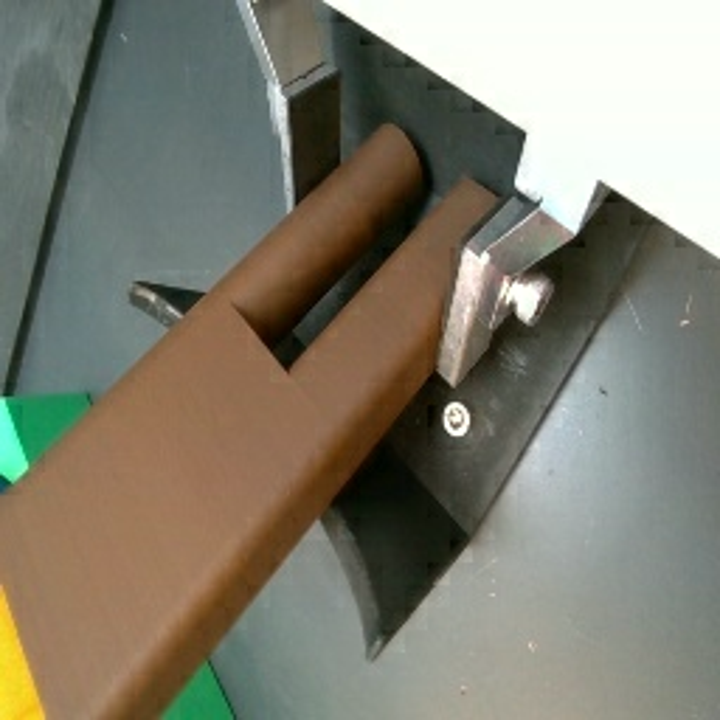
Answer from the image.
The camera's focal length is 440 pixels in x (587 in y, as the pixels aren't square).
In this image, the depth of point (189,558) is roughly 10cm.
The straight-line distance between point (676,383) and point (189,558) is 14cm.
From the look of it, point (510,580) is 16cm from the camera.
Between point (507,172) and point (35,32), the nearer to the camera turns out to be point (507,172).
